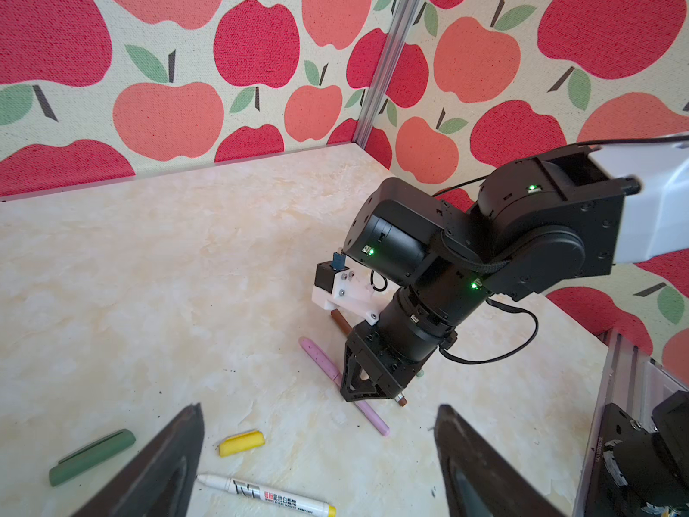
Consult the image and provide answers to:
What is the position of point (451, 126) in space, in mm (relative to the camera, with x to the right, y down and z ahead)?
(254, -297, 719)

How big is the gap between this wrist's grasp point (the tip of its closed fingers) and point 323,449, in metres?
0.253

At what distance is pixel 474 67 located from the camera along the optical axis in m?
0.650

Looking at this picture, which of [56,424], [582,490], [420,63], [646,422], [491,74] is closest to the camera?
[56,424]

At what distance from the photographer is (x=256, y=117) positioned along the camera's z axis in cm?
60.3

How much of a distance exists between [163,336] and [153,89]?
0.374m

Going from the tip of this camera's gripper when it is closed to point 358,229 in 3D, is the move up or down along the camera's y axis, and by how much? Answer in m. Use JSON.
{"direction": "up", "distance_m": 0.070}

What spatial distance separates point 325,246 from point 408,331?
0.897 ft

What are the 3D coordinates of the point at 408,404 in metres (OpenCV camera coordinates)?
(0.077, 0.170, 0.374)

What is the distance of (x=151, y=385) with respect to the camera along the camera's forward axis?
0.283m

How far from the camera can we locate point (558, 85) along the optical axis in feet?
1.879

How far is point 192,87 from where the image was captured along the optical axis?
47.8 centimetres

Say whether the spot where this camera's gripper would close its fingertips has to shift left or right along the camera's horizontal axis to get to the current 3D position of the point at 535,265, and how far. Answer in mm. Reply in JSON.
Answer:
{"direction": "right", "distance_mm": 129}

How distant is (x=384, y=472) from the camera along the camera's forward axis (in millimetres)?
314

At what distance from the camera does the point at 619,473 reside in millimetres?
400

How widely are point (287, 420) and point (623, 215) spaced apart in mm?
317

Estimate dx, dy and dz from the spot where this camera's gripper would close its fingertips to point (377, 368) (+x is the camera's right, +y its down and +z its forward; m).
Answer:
(0.039, 0.045, 0.175)

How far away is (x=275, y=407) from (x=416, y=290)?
196 mm

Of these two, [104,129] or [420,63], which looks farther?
[420,63]

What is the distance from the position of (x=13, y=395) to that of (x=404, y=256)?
0.367 meters

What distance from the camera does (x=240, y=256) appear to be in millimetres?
431

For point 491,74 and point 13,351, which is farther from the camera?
point 491,74

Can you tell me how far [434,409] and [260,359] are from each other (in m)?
0.227

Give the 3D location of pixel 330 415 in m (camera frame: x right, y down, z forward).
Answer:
(-0.018, 0.166, 0.331)

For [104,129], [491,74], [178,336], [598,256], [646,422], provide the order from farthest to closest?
[491,74] → [646,422] → [104,129] → [178,336] → [598,256]

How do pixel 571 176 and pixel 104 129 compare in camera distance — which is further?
pixel 104 129

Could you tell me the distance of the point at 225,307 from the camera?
0.369 meters
